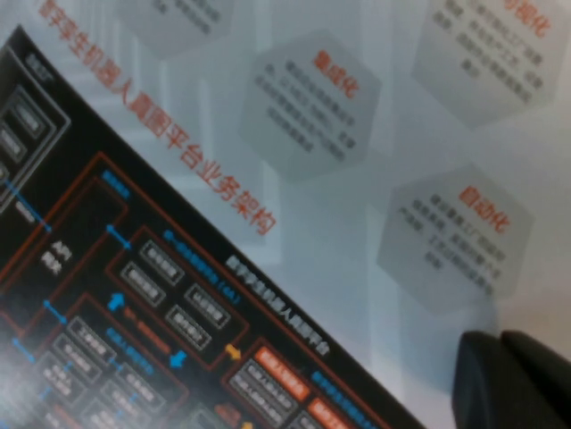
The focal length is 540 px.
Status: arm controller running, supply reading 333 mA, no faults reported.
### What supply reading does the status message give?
The status message gives a supply reading of 333 mA.

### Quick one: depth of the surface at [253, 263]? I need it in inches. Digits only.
5.8

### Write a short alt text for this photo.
A tilted, blurry view of a printed sheet with Chinese text, grey hexagons and a dark diagram.

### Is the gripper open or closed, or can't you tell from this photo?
Can't tell from this photo.

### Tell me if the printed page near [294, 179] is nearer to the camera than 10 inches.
yep

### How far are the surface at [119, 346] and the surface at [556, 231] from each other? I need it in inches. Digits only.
4.6

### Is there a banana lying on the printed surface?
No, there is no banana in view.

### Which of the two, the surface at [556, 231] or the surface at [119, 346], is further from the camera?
surface at [119, 346]

